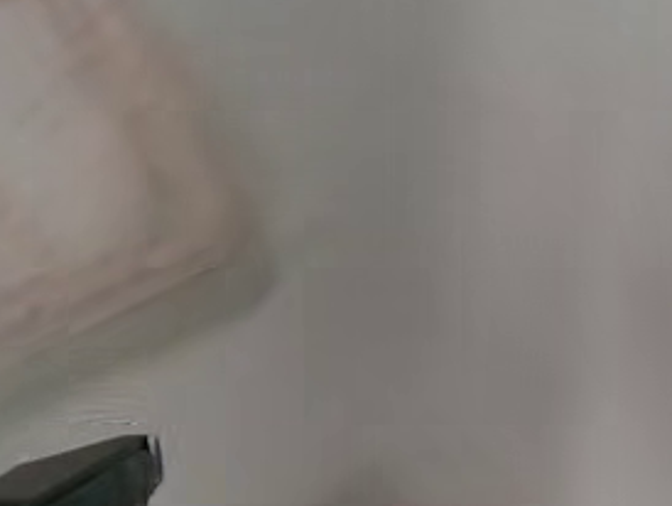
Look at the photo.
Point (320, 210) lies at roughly 15.7 centimetres from the camera.
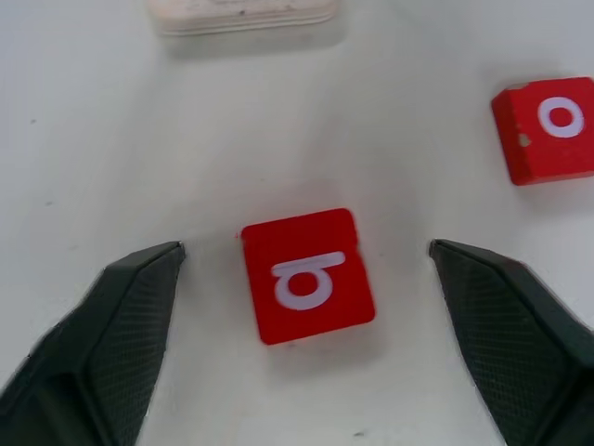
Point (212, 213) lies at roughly 10.5 centimetres from the camera.
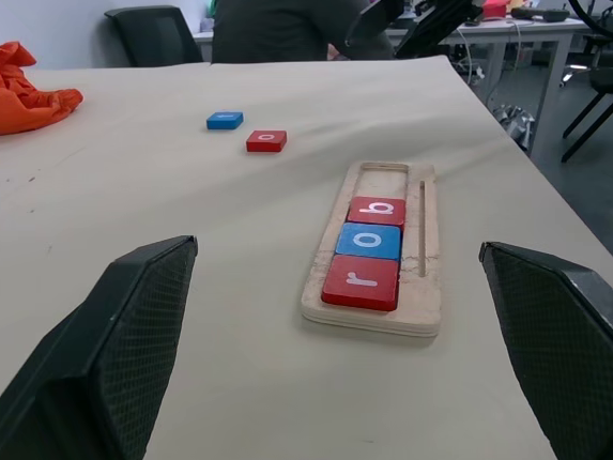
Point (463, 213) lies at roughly 26.6 centimetres from the camera.
